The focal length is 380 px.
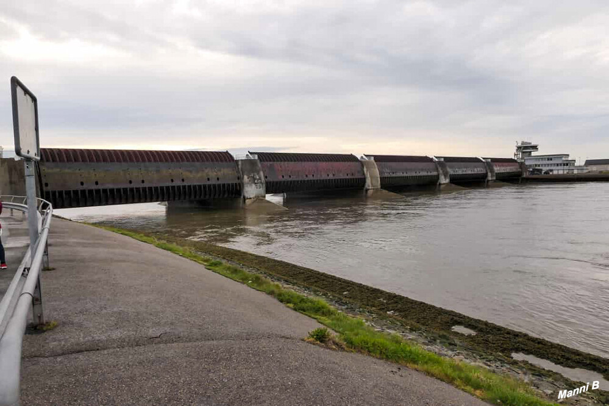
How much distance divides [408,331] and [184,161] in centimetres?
3591

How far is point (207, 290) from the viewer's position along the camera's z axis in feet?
31.6

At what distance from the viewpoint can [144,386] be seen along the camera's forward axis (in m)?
4.47

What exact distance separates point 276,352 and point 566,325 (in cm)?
952

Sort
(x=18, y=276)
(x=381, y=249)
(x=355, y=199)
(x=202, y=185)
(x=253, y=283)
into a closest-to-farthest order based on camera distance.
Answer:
(x=18, y=276) → (x=253, y=283) → (x=381, y=249) → (x=202, y=185) → (x=355, y=199)

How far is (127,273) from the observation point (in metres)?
9.77

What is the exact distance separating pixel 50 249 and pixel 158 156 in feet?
98.1

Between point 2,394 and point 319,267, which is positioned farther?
point 319,267

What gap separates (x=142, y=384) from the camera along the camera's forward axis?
4500 millimetres

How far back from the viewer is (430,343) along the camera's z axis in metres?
9.36

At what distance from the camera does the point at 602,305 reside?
491 inches

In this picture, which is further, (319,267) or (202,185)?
(202,185)

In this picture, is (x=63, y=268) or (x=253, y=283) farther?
(x=253, y=283)

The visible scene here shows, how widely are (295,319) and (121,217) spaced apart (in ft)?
129

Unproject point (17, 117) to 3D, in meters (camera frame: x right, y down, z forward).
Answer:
(-3.69, -1.10, 4.88)

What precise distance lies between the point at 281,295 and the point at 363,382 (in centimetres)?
572

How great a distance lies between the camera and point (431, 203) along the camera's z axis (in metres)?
49.6

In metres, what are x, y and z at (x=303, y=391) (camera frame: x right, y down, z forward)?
(-0.01, 2.44, 4.91)

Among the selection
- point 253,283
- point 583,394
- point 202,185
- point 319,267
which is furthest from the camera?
point 202,185

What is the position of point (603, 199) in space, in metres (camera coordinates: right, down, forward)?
(40.20, -0.53, 50.97)

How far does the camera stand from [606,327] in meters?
10.8

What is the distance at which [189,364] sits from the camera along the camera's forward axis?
5.09 m

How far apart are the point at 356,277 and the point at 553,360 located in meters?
8.19
